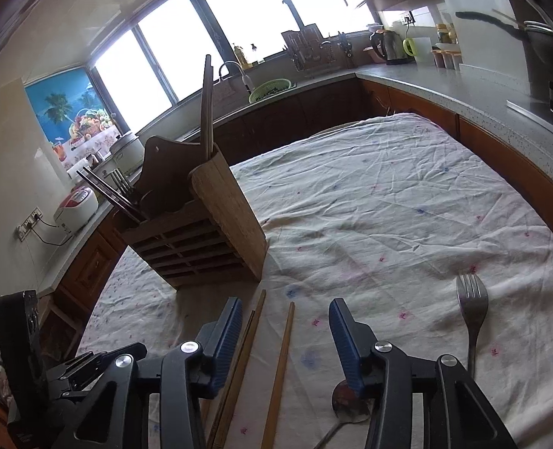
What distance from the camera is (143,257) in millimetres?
264

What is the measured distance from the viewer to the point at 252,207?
384 millimetres

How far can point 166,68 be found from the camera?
166.1 cm

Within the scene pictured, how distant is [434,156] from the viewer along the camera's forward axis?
291mm

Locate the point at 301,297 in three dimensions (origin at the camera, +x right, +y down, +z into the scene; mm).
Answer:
(24, 70, 215)

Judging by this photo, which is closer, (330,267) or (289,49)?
(330,267)

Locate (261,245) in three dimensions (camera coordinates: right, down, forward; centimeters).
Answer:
(-1.8, 2.5, 27.5)

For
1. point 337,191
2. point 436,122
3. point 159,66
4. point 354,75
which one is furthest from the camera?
point 159,66

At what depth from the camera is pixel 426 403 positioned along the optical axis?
0.053 m

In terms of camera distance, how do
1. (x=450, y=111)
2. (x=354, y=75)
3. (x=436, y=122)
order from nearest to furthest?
1. (x=450, y=111)
2. (x=436, y=122)
3. (x=354, y=75)

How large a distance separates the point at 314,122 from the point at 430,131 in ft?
3.264

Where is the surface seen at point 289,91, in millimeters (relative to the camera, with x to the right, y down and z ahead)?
(65, -756, 1158)

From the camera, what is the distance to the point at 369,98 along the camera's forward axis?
39.28 inches

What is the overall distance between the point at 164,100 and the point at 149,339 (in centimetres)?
232.1

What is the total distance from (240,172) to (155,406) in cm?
46.7

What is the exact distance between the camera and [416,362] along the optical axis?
0.065m

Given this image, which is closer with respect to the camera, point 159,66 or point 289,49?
point 289,49

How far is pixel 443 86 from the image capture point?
16.37 inches

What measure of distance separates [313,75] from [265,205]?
1470 millimetres

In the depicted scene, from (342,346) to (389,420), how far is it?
4.7 cm

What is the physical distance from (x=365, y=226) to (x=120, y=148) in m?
1.855

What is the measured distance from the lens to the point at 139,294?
1.092 feet

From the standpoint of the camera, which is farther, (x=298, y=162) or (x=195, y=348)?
(x=298, y=162)
